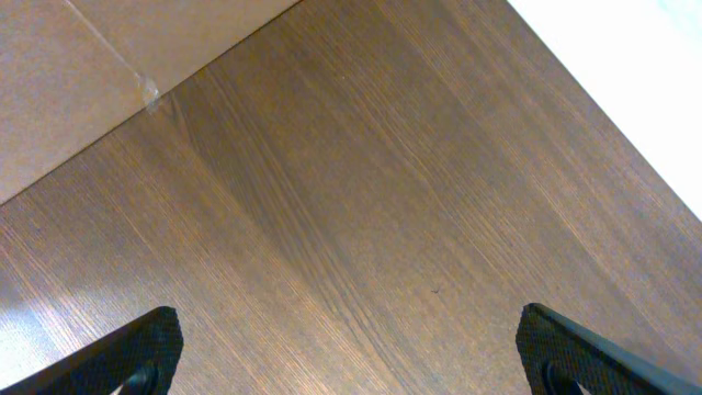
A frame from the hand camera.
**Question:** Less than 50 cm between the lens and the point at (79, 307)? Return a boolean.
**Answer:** true

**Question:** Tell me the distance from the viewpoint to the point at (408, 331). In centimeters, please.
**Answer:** 38.4 cm

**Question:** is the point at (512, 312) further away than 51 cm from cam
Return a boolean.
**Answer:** false

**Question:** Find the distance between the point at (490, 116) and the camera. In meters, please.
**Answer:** 0.436 m

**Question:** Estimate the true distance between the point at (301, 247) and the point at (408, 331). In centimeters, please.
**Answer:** 14.8 cm

